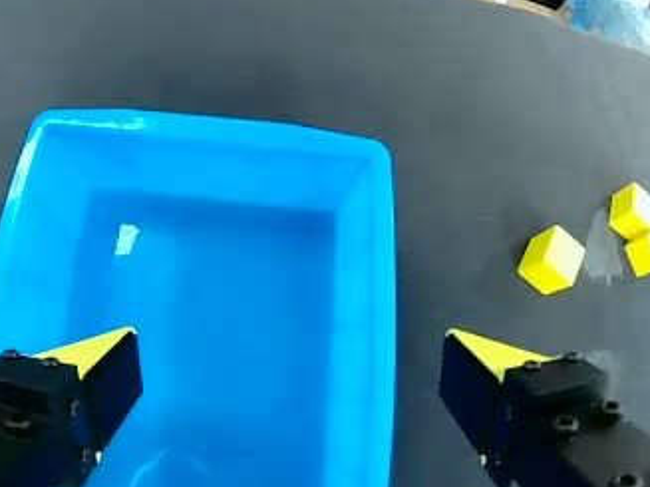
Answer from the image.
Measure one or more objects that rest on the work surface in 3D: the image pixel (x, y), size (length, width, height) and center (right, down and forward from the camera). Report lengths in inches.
yellow cube: [551, 261], [1.4, 1.3, 1.1], [6.0, 0.7, 10.1] in

